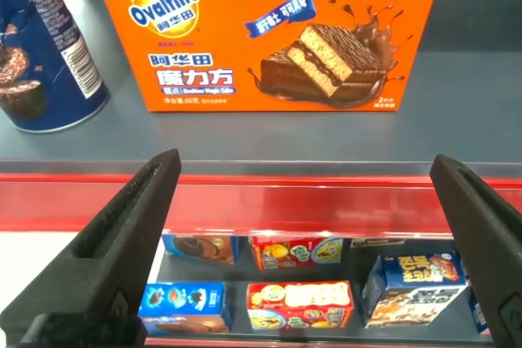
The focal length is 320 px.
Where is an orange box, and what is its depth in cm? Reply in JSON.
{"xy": [245, 54], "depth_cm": 20.1}
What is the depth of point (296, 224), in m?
0.201
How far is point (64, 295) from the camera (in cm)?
6.8
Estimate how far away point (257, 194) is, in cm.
19.3
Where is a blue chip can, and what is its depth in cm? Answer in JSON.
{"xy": [30, 63], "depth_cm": 18.9}
